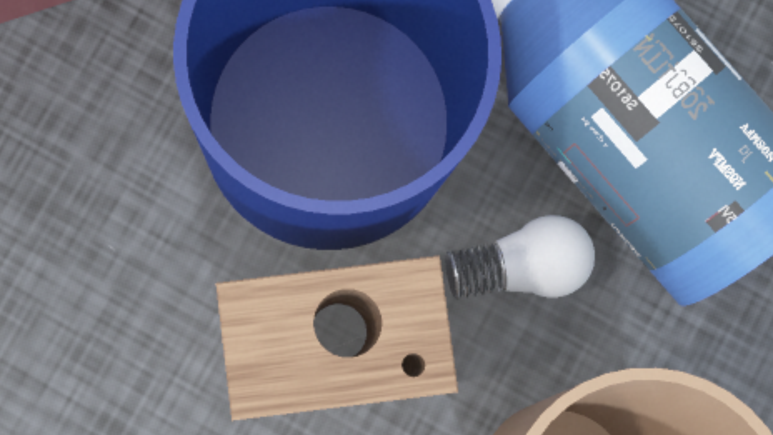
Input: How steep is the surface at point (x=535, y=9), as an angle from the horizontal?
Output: 46°
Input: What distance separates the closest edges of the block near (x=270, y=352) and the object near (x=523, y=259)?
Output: 0.4 inches
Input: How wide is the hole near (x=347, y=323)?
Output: 0.8 inches
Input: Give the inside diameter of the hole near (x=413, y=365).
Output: 0.3 inches
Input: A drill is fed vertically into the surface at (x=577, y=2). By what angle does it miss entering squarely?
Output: 35°
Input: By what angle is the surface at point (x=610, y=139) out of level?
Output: 44°
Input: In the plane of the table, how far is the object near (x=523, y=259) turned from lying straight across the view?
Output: 11°
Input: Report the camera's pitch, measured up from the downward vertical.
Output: 9°
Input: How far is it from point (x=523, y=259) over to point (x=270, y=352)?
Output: 3.9 inches
